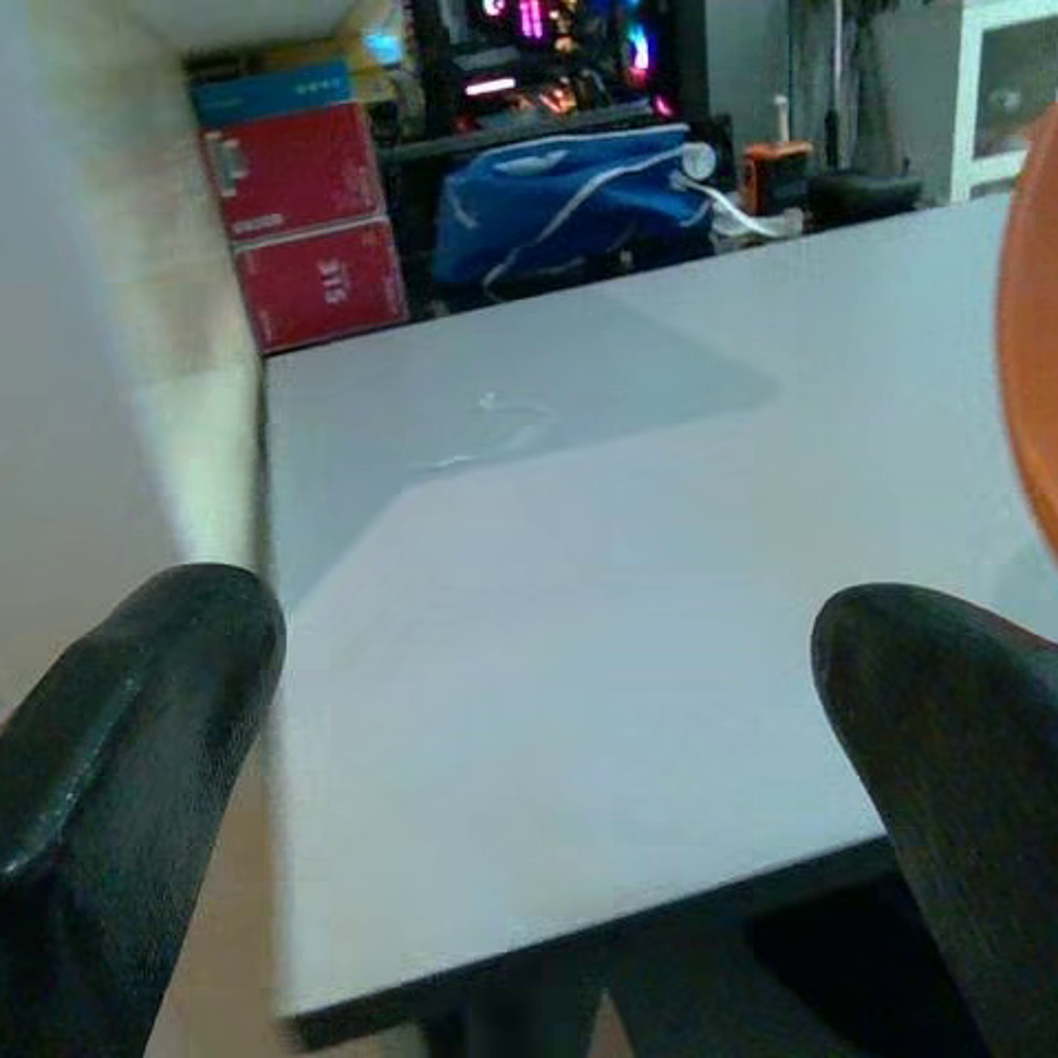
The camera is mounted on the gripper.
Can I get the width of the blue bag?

13 cm

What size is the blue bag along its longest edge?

27 cm

